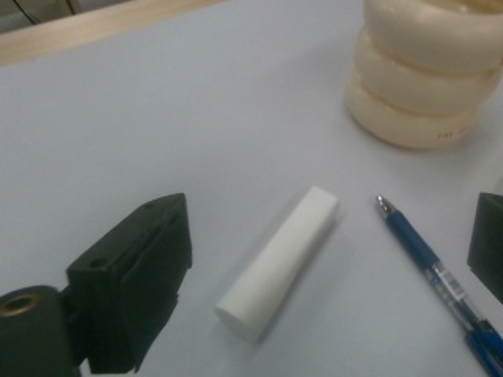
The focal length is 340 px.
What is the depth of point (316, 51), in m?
0.331
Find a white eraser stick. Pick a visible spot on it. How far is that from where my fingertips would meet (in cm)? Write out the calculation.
Where the fingertips would meet: pixel (324, 211), depth: about 11.4 cm
White eraser stick: pixel (277, 259), depth: about 17.2 cm
Forward = object depth - fingertip depth = 17.2 - 11.4 = 5.8 cm
Right of the fingertips: about -1.9 cm
Down from the fingertips: about 2.8 cm
Total distance = sqrt(forward^2 + right^2 + down^2) = sqrt(5.8^2 + (-1.9)^2 + 2.8^2) = 6.7 cm
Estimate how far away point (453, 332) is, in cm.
17.7
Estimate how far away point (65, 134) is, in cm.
24.1
